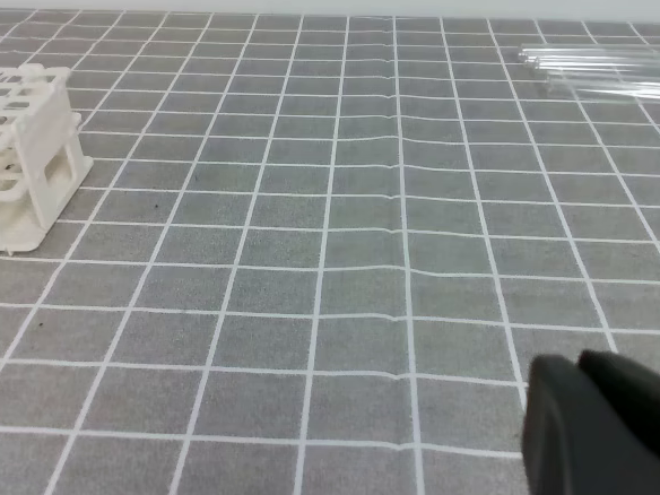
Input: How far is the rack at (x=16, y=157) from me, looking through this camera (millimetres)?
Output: Approx. 361 millimetres
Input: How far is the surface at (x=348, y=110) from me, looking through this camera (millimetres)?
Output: Approx. 525 millimetres
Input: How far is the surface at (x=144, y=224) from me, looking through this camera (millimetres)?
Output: Approx. 399 millimetres
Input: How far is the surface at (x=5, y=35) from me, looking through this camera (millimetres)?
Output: Approx. 653 millimetres
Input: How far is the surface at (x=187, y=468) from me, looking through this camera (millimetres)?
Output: Approx. 263 millimetres
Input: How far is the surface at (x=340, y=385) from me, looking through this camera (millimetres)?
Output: Approx. 298 millimetres
